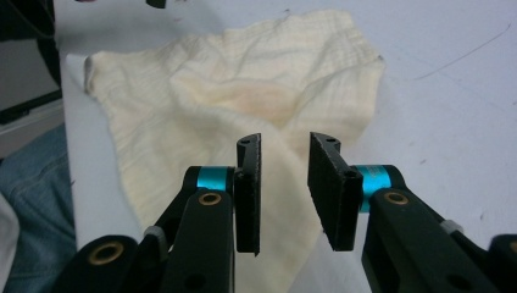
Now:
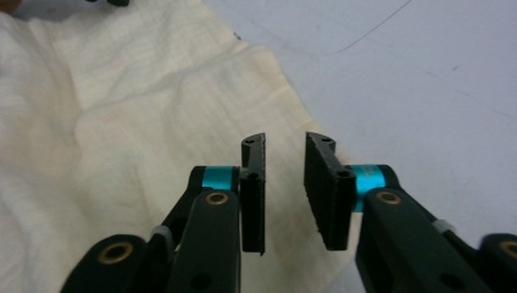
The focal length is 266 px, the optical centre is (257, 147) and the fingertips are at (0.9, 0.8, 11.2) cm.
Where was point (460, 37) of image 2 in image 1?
out of view
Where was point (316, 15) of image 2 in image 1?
[397, 49]
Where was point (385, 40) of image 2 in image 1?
[456, 75]
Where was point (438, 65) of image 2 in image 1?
[500, 99]
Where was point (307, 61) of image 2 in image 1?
[390, 83]
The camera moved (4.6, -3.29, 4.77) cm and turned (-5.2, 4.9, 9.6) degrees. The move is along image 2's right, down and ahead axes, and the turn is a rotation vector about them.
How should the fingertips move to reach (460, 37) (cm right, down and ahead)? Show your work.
Same point in image 1: out of view, so can't triangulate
Depth by eye ~ 16.1 cm
Right of the camera = (x - centre x) * depth / focal length = (460 - 257) * 16.1 / 266 = 12.3 cm
Down from the camera = (y - centre y) * depth / focal length = (37 - 147) * 16.1 / 266 = -6.7 cm
From the fingertips = (right, down, depth) - fingertips = (12.3, -6.7, 16.1) - (0.9, 0.8, 11.2) = (11.4, -7.5, 4.9) cm
Between the fingers? no
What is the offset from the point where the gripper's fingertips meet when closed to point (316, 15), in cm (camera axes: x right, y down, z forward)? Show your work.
Same point in image 1: (397, 49)
Lens distortion: small
Without the rotation = (397, 49) rotated by (5.2, -4.9, -9.6) degrees = (354, 4)
Shift in x = 354 - 316 = 38 px
Pixels from centre = 354 - 257 = 97 px
Depth = (focal length * move right - pixels from centre * move ahead) / shift = (266 * 4.6 - 97 * 4.77) / 38 = (1223.6 - 462.69) / 38 = 760.91 / 38 = 20.0 cm
Right of the camera ~ 4.5 cm
Down from the camera ~ -10.1 cm
From the fingertips = (right, down, depth) - fingertips = (4.5, -10.1, 20.0) - (0.9, 0.8, 11.2) = (3.6, -10.9, 8.8) cm
Between the fingers? no
